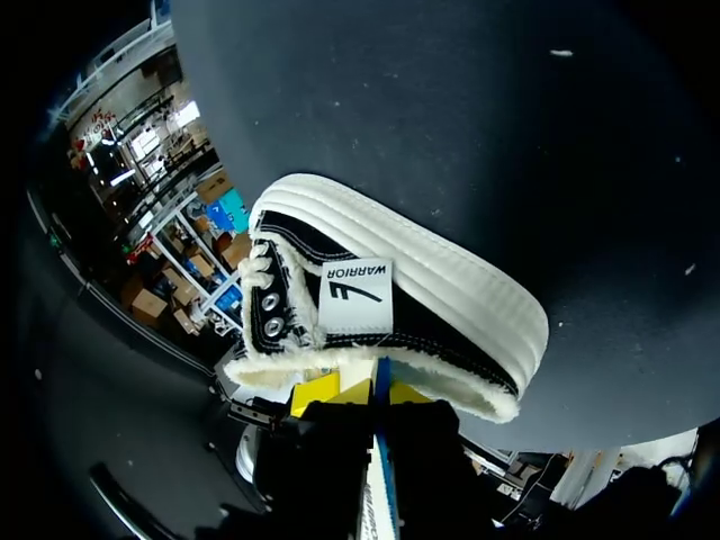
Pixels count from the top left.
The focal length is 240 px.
Now find how far the surface at <332, 341> is from the black-sided shoe at pixel <389, 311>.
Answer: Close to 2.8 centimetres.
Okay, the surface at <228, 352> versus the surface at <206, 268>: which one's closer to the camera?
Answer: That's the surface at <206, 268>.
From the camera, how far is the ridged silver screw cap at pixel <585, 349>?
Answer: I can't see the ridged silver screw cap here.
